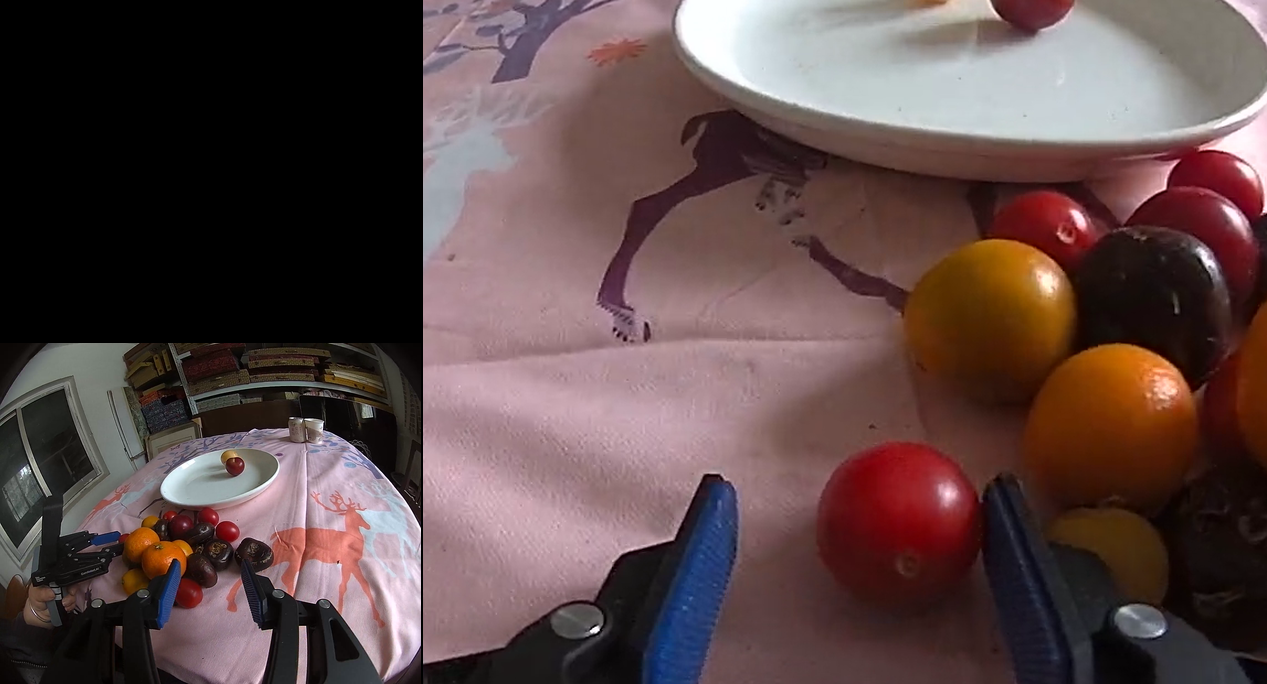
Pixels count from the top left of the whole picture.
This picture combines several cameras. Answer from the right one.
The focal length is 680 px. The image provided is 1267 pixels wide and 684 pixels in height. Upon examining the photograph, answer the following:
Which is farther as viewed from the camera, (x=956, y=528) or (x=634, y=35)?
(x=634, y=35)

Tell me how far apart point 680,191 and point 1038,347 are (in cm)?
14.2

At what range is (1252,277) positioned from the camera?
15.4cm

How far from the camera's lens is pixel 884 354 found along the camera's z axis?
0.17 meters

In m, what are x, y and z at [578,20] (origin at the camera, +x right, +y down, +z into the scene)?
(-0.167, -0.199, 0.365)

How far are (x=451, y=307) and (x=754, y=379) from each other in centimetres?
11.0

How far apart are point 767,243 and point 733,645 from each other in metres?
0.12

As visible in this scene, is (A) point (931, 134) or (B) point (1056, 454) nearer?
(B) point (1056, 454)

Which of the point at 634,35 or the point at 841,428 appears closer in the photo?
the point at 841,428

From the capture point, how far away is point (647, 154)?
246 millimetres

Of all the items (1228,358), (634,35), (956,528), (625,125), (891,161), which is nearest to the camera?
(956,528)

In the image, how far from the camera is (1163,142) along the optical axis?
0.18 m

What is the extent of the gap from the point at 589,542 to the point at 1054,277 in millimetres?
117

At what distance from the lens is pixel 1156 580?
0.343 feet

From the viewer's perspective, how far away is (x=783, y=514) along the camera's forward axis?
0.14 m

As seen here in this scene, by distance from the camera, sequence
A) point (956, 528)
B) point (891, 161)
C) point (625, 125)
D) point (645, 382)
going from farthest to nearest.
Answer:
1. point (625, 125)
2. point (891, 161)
3. point (645, 382)
4. point (956, 528)

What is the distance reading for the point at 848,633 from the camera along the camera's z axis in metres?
0.12

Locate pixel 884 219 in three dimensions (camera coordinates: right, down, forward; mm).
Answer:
(12, -38, 208)

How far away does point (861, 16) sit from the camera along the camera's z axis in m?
0.31

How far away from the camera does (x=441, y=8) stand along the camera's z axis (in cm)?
44.8

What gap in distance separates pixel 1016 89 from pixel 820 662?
22.8 cm

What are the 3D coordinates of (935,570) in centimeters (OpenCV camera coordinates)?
(1.5, 3.8, 10.7)

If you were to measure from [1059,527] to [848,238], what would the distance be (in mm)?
115
